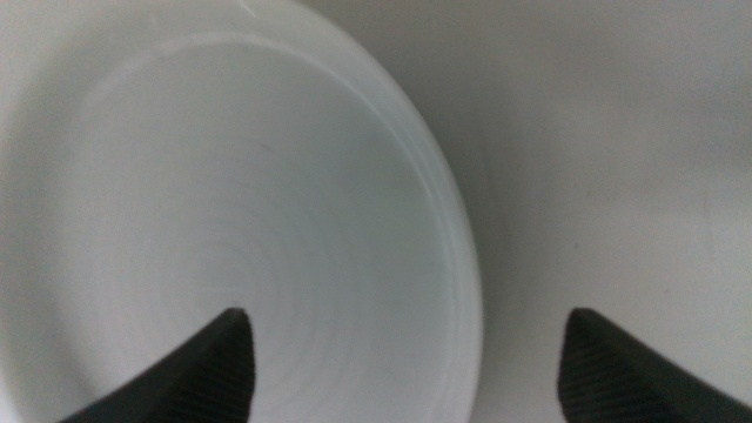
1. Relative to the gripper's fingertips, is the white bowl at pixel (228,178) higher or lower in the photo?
Higher.
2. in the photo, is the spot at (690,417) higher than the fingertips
No.
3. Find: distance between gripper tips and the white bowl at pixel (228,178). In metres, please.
0.098 metres.
